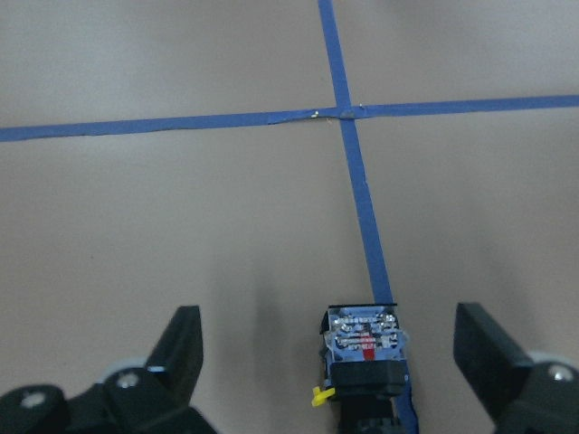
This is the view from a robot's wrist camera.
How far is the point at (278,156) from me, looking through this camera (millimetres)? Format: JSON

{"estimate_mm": 255}

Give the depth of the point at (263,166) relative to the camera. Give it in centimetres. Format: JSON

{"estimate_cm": 25.1}

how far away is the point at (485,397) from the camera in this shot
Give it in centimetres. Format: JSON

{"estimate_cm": 12.0}

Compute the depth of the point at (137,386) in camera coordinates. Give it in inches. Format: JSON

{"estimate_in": 3.9}

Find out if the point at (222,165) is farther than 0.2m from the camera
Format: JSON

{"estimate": true}

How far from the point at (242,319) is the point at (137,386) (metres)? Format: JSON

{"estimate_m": 0.116}

